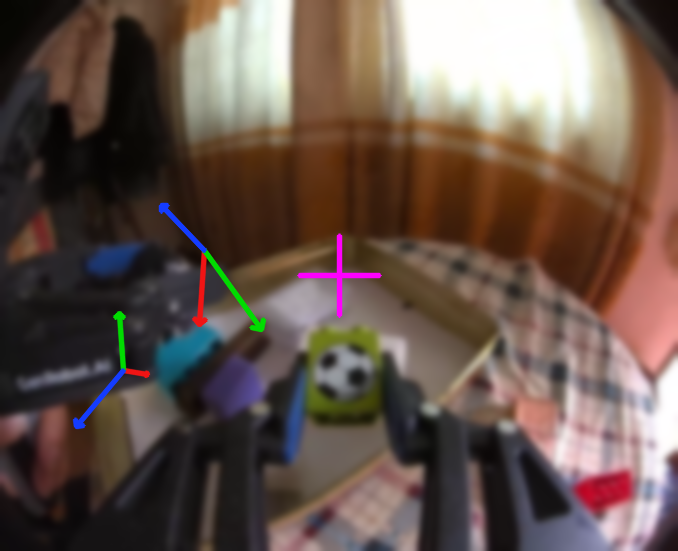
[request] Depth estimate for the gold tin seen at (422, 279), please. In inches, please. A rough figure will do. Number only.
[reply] 9
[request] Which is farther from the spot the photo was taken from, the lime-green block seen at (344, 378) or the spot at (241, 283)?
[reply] spot at (241, 283)
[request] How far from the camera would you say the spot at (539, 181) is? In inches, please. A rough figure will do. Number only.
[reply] 15
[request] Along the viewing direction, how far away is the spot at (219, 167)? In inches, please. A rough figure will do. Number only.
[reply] 39
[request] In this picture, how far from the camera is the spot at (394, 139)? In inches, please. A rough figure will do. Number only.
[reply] 21
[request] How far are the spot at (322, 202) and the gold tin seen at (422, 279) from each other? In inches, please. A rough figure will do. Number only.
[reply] 21
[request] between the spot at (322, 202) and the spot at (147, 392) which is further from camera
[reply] spot at (322, 202)
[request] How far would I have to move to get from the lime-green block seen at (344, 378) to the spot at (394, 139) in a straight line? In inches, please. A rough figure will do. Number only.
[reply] 24
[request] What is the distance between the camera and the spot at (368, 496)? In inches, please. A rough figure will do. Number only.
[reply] 5
